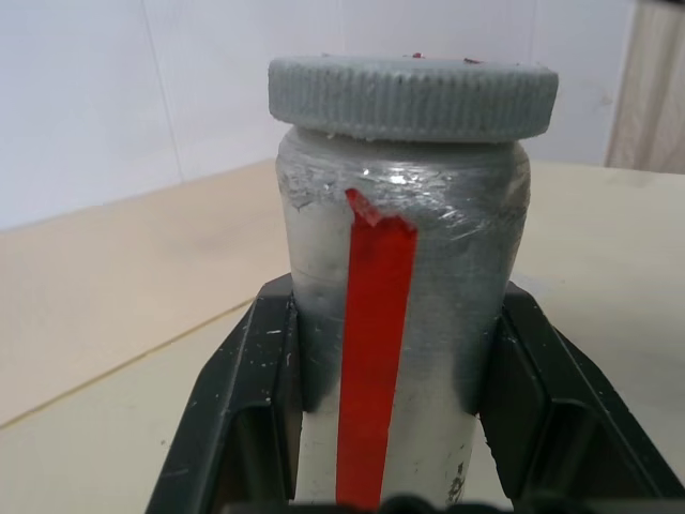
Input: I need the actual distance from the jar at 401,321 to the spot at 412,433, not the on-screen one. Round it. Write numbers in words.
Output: one inch
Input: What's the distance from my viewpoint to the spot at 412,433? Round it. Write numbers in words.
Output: three inches
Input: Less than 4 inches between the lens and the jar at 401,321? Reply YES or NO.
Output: YES
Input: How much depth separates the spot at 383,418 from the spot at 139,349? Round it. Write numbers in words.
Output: eight inches
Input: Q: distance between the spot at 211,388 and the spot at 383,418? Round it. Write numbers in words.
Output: one inch
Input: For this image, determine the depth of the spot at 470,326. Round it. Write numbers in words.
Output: three inches
